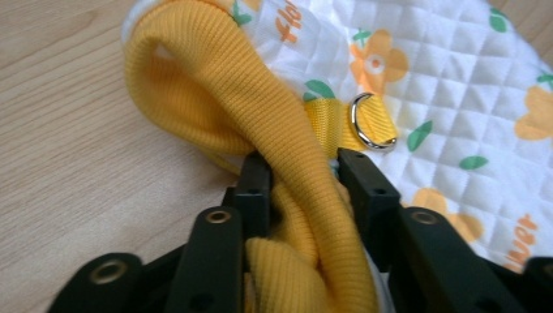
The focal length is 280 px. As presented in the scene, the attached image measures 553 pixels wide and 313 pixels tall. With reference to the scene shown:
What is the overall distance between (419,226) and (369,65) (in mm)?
79

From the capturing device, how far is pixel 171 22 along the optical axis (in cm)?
6.9

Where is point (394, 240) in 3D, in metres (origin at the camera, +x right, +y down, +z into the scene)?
(0.029, 0.021, 0.069)

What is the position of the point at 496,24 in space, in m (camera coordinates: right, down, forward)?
(0.081, -0.049, 0.103)

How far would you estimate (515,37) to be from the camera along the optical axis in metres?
0.102

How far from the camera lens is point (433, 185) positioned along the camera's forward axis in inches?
4.20

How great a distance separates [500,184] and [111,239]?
13.7 cm

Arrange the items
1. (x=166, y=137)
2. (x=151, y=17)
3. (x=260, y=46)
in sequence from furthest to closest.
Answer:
(x=166, y=137) → (x=260, y=46) → (x=151, y=17)

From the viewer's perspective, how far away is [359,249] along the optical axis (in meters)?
0.073

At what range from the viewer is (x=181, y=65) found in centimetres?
7.5

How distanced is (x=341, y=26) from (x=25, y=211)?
14.0cm

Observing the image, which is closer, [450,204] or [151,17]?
[151,17]

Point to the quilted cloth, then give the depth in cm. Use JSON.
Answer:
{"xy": [450, 84], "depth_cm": 10.7}

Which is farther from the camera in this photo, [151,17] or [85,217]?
[85,217]

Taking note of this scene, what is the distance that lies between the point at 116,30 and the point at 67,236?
0.095 metres

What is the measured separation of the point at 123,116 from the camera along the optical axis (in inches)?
4.62

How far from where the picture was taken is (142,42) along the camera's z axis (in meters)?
0.071

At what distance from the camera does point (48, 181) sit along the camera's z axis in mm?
104
